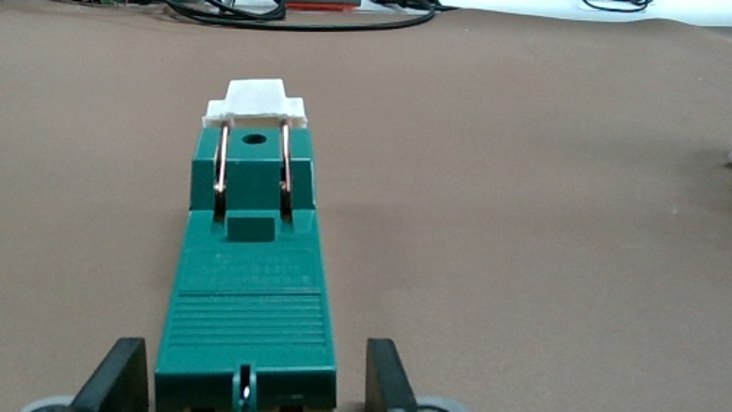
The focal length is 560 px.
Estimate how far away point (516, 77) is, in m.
0.428
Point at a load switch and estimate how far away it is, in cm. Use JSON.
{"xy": [247, 287], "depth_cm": 15.6}
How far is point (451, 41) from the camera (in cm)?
51.4
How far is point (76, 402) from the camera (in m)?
0.121
